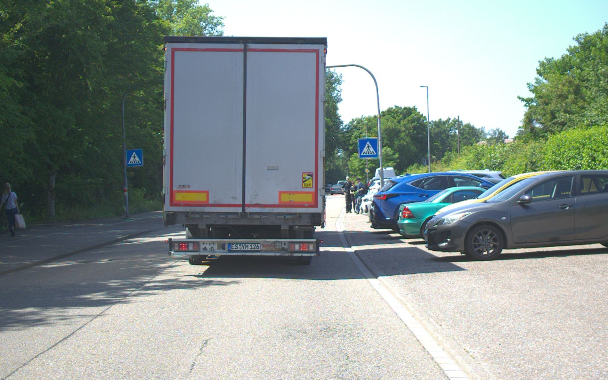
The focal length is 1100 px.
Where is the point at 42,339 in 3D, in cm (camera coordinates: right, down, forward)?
(-273, 154, 1142)

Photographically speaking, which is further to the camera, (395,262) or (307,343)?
(395,262)

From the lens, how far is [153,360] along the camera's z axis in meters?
9.72

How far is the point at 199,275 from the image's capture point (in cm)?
1886

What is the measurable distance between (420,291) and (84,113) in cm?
2944

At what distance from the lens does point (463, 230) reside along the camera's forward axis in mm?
18968

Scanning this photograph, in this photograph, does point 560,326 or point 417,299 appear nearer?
point 560,326

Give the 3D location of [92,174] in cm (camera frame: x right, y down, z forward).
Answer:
(-1019, -72, 5272)

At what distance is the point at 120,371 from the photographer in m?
9.24

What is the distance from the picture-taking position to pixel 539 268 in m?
18.3

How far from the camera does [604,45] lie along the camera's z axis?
6220 centimetres

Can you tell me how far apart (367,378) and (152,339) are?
318cm

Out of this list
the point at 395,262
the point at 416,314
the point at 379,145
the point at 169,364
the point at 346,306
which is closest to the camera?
the point at 169,364

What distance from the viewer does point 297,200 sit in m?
16.9

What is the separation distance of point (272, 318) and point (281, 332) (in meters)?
1.21

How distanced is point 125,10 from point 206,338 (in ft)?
114

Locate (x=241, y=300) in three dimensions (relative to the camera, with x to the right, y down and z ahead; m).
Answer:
(-0.84, 1.47, 14.74)

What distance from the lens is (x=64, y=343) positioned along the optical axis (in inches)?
433

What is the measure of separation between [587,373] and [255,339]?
145 inches

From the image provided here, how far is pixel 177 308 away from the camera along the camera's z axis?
45.3ft

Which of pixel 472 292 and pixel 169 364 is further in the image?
pixel 472 292

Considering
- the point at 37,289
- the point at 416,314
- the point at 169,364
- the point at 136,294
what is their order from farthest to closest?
the point at 37,289, the point at 136,294, the point at 416,314, the point at 169,364

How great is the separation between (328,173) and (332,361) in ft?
25.2
